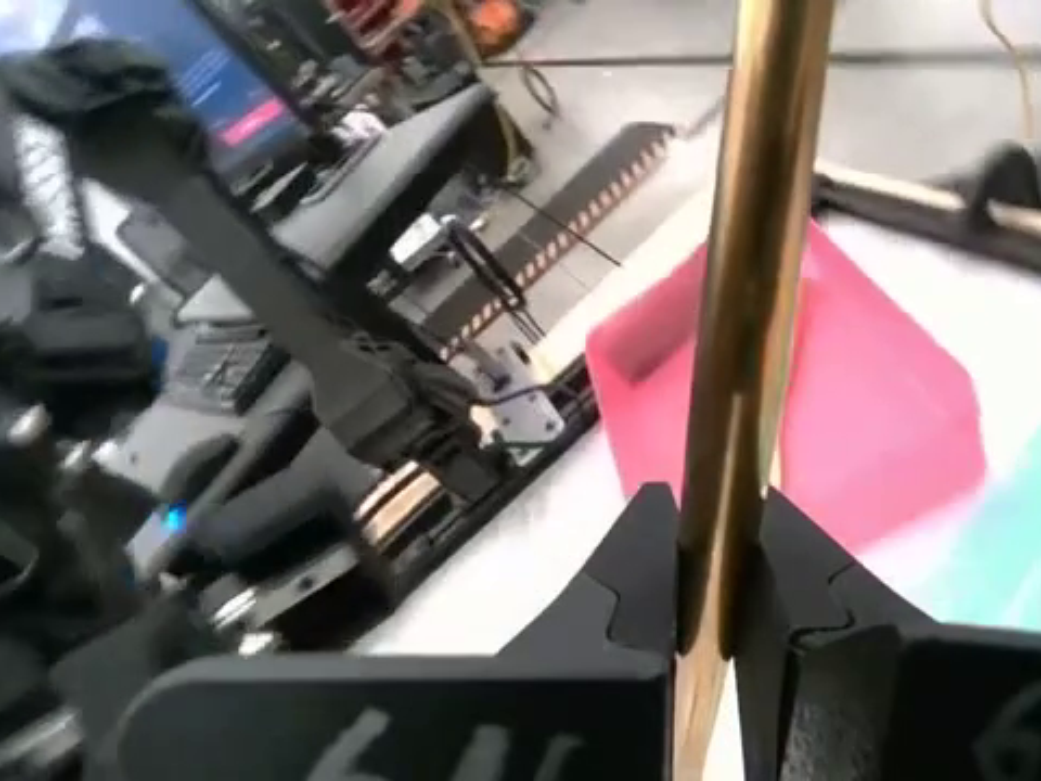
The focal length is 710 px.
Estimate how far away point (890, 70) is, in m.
2.371
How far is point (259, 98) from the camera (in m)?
0.776
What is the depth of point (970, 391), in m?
0.320
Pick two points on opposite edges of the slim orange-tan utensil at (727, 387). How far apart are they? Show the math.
Physical size ≈ 1.0 cm
Opposite edges: (694, 383), (785, 394)
Size in the image = √((785 - 694)² + (394 - 383)²) = 92 px
